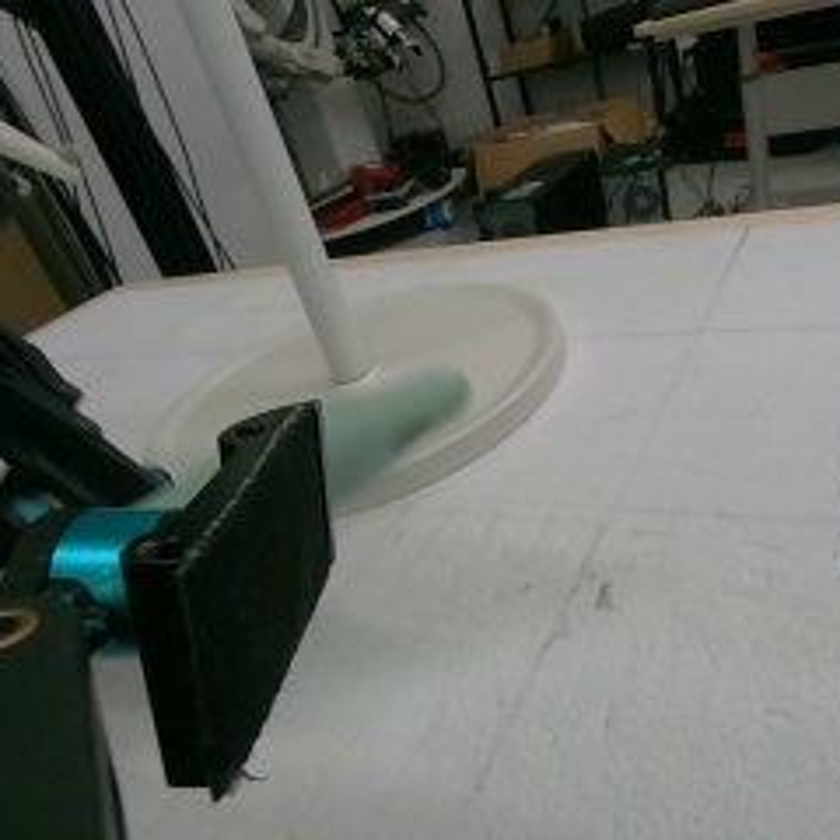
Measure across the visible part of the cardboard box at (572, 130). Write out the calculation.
Real size ~ 57.8 cm
Endpoints: (478, 163), (640, 108)
Size in pixels = sqrt((640 - 478)**2 + (163 - 108)**2) = 171 px
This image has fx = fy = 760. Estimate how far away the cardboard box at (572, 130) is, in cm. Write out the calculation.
Distance = focal length * real size / size in pixels = 760 * 57.8 / 171 = 256.9 cm
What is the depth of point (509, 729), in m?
0.191
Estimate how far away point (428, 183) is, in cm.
291.6
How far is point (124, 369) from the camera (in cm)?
51.3
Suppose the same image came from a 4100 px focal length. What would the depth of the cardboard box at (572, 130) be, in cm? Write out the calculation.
Distance = focal length * real size / size in pixels = 4100 * 57.8 / 171 = 1385.8 cm
